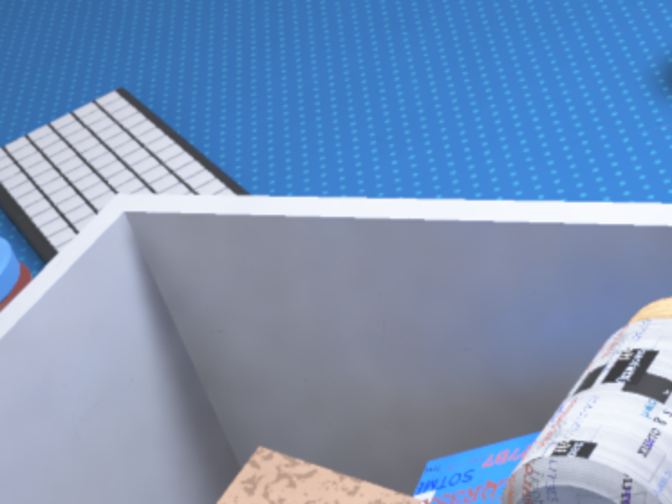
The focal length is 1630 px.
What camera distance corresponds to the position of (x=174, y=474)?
0.759 m

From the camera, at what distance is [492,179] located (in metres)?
0.987

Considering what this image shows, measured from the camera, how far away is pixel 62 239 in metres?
1.062

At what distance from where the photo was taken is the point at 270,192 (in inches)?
41.84

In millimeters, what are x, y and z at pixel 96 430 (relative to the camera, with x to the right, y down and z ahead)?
(-104, 78, 714)

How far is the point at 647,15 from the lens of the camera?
1.104m

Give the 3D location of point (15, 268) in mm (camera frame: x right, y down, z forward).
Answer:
(-160, 8, 820)

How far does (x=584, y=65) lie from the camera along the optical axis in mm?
1072

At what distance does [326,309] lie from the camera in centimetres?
69.9

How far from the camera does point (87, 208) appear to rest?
1.087 metres

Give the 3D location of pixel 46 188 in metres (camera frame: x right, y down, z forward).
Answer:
(-0.200, -0.044, 1.132)

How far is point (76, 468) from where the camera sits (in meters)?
0.704
